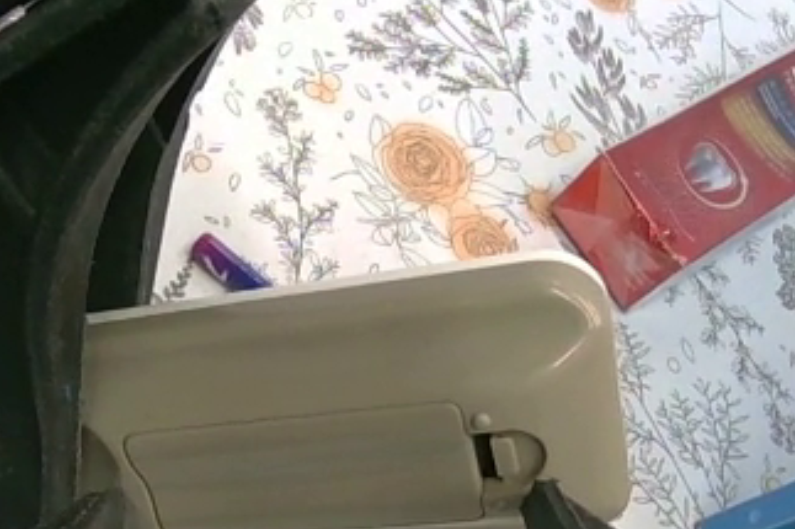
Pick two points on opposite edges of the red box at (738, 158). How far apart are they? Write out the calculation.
Actual size ≈ 5.4 cm
Endpoints: (699, 98), (772, 209)
Size in pixels = sqrt((772 - 699)^2 + (209 - 98)^2) = 133 px
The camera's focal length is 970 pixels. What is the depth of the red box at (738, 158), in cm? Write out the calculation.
Distance from the camera = focal length * actual size / size in pixels = 970 * 5.4 / 133 = 39.4 cm
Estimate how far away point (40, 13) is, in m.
0.09
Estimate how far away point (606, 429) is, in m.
0.14
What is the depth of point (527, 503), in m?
0.15
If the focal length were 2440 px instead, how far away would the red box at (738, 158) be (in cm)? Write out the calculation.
Distance from the camera = focal length * actual size / size in pixels = 2440 * 5.4 / 133 = 99.1 cm
